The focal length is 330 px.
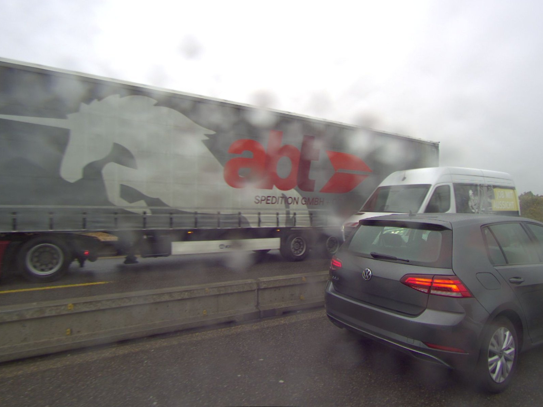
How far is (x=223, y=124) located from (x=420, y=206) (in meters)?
5.30

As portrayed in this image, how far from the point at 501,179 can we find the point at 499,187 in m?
0.37

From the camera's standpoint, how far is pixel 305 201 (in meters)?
9.74

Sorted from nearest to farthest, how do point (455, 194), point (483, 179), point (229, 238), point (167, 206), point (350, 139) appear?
point (167, 206)
point (455, 194)
point (483, 179)
point (350, 139)
point (229, 238)

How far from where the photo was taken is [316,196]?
9.78 m

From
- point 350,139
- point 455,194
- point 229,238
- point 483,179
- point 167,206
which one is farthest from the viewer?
point 229,238

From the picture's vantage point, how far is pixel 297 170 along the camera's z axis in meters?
9.67

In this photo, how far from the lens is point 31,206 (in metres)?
6.32

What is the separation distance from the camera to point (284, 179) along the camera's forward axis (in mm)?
9470

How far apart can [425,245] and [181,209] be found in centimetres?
619

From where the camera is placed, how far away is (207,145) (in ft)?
26.8

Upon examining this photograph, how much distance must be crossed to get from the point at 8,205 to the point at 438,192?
10.7 m

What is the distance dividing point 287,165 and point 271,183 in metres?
0.68

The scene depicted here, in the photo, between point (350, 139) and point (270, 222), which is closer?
point (270, 222)

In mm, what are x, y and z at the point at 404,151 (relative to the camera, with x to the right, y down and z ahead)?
(4672, -1750, 11907)

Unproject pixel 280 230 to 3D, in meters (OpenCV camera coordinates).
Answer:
(0.26, 0.74, 9.49)

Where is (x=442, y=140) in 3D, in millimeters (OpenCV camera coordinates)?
(6630, -2344, 13165)

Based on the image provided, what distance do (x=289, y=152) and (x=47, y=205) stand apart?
5.91 metres

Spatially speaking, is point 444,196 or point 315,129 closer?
point 444,196

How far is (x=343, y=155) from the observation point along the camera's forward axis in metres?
10.6

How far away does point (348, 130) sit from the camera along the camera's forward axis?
34.6 ft

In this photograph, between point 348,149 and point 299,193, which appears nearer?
point 299,193

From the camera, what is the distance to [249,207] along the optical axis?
8793 millimetres
